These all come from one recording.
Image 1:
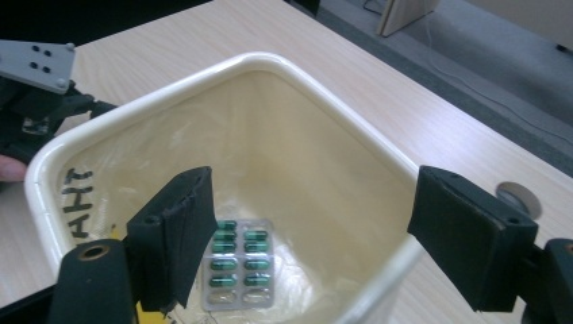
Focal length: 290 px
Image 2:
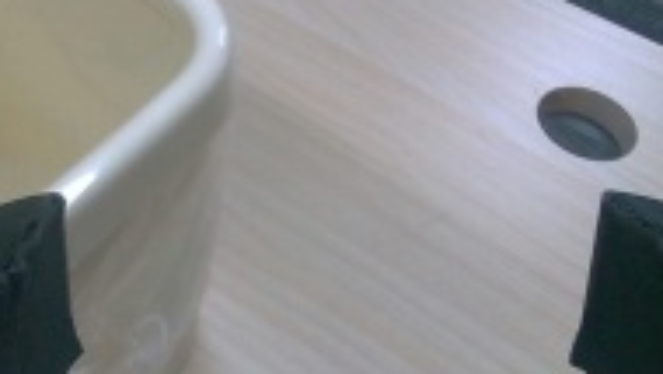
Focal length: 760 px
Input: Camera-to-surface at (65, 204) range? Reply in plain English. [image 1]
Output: Around 14.3 centimetres.
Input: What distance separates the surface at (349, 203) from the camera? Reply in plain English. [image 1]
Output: About 21.0 centimetres.
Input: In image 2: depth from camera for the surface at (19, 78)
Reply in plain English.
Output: 26.0 centimetres, roughly.
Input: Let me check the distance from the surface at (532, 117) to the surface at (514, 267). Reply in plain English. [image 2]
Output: They're about 9.1 centimetres apart.
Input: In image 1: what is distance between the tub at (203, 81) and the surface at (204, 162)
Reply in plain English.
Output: About 7.3 centimetres.
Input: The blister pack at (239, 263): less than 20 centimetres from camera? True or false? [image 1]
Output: False.
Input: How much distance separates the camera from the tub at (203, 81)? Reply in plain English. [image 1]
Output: Its depth is about 18.0 centimetres.
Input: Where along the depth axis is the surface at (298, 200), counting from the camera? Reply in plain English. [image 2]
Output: Somewhere near 33.5 centimetres.
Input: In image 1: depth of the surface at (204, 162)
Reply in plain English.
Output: Roughly 23.1 centimetres.
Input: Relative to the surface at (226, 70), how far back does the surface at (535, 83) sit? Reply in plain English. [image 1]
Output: The surface at (535, 83) is 128.5 centimetres farther back.
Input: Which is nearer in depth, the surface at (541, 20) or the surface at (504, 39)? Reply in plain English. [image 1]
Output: The surface at (541, 20) is closer to the camera.
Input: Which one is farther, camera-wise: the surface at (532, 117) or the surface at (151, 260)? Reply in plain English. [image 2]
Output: The surface at (532, 117) is more distant.
